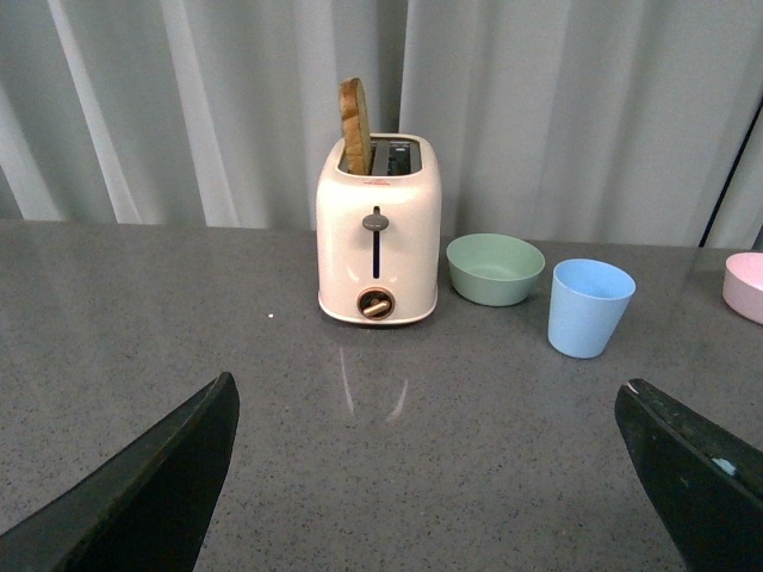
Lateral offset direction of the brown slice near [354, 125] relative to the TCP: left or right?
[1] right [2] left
2
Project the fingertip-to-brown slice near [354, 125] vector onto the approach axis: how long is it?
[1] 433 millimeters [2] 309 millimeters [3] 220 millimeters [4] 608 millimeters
1
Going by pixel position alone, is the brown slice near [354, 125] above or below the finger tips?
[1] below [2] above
2
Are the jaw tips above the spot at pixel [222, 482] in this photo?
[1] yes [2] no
1
